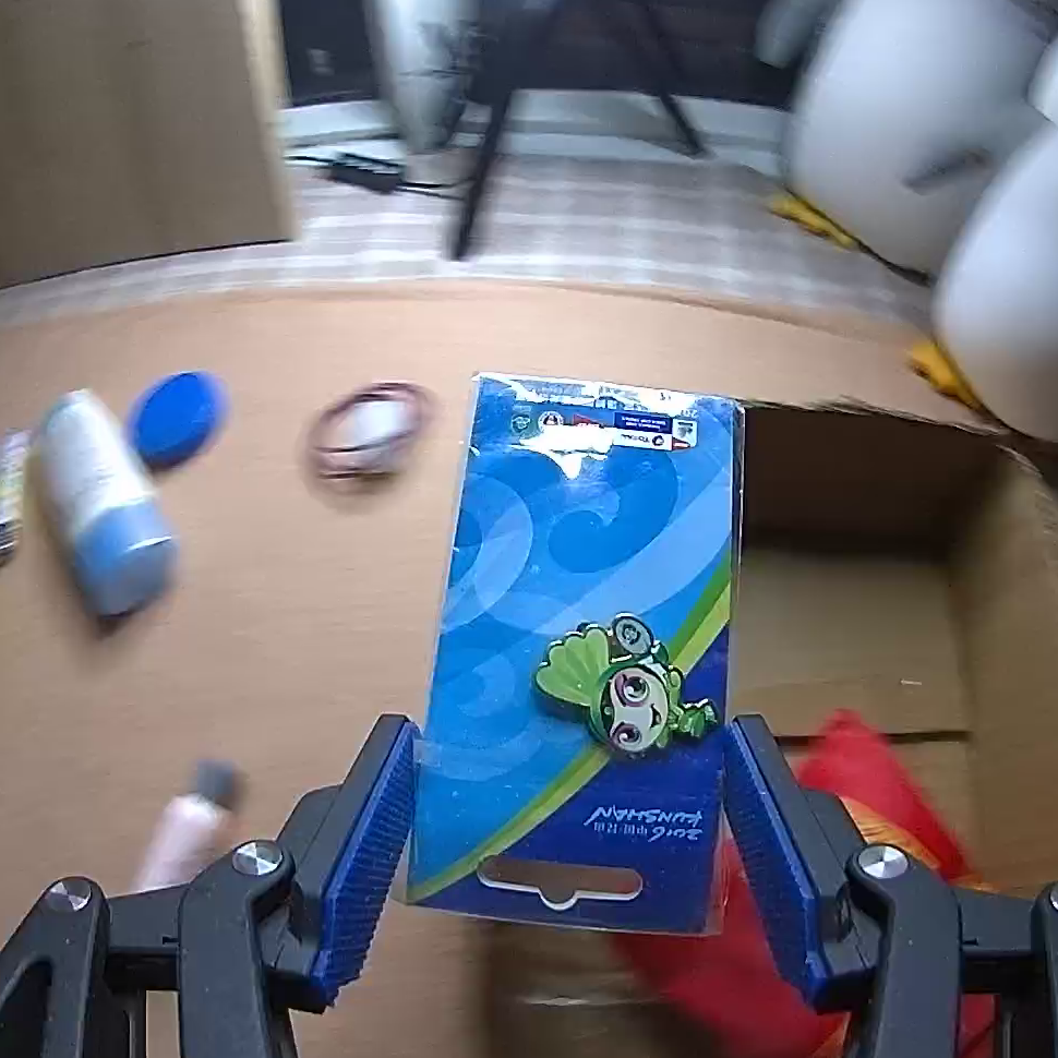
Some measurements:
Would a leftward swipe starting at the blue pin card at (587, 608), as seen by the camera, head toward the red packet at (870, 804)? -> No
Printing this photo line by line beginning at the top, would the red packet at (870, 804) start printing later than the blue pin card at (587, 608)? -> Yes
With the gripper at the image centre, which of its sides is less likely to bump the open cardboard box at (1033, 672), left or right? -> Left
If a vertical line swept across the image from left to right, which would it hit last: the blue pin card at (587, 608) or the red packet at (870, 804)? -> The red packet
